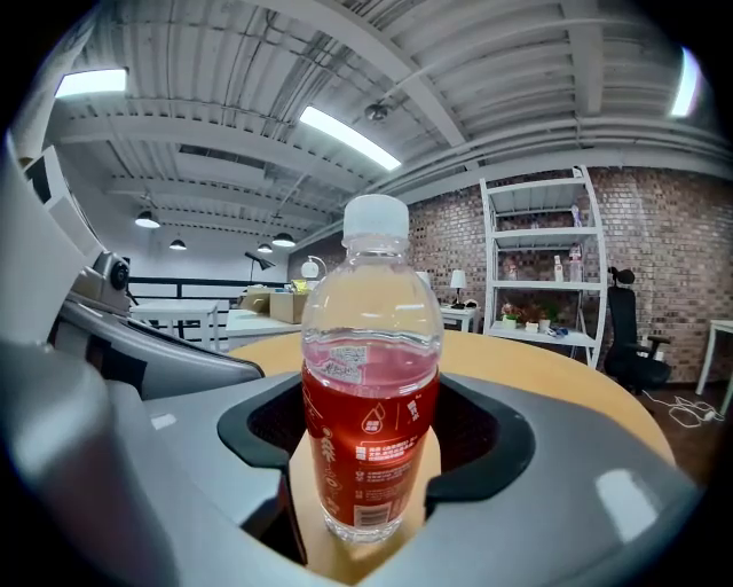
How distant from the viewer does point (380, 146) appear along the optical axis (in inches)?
58.42

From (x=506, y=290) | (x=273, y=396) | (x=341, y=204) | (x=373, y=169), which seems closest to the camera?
(x=273, y=396)

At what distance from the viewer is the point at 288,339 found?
57.7 cm

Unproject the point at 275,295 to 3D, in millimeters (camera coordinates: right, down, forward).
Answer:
(-472, 26, 788)

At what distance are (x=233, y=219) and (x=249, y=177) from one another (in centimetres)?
325.2

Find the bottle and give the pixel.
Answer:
(370, 401)

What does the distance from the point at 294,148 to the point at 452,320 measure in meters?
3.118

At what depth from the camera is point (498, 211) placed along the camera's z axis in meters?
1.632

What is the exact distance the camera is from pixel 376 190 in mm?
2813

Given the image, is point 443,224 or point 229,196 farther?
point 229,196

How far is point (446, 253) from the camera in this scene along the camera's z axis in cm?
224.6

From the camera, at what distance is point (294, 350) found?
1.612ft

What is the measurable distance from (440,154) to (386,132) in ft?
2.590

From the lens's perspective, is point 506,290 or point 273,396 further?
point 506,290

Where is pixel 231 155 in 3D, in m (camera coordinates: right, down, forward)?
(-2.085, -2.028, 1.751)

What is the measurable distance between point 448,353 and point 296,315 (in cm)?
63.4

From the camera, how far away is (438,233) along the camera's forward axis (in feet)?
7.673

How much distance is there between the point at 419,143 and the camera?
1.977 m
